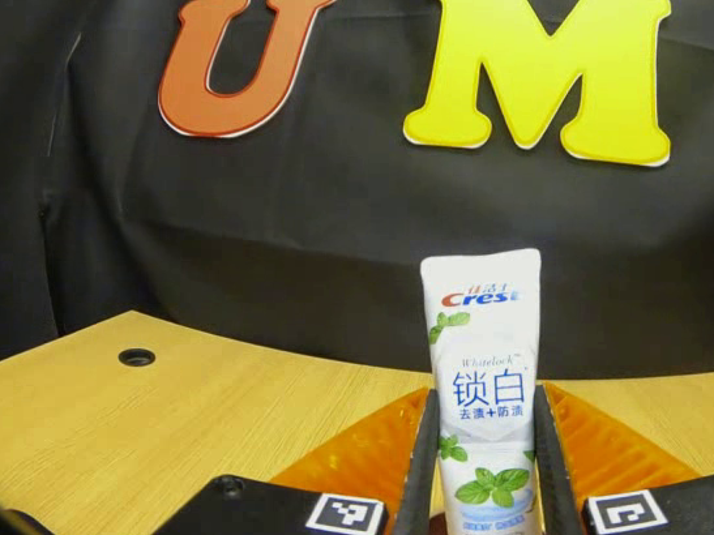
Question: Please report the distance between the lens and the surface at (349, 1). [millimeters]
Answer: Roughly 485 millimeters from the viewpoint.

Question: Tell me how far into the scene the surface at (561, 9) sits, measured from the camera. [millimeters]
Answer: 394 millimeters.

Question: What's the depth to the surface at (166, 219) (millimeters)?
Answer: 592 millimeters from the camera.

Question: The surface at (208, 125) farther than the surface at (663, 61) by (millimeters)?
Answer: It's 190 millimeters farther away.

Question: Which object, the surface at (282, 443) or the surface at (213, 101), has more distance to the camera?
Answer: The surface at (213, 101) is the more distant one.

Question: Calculate the distance from the surface at (561, 9) to the surface at (349, 1). [millimeters]
Answer: I'd say 300 millimeters.

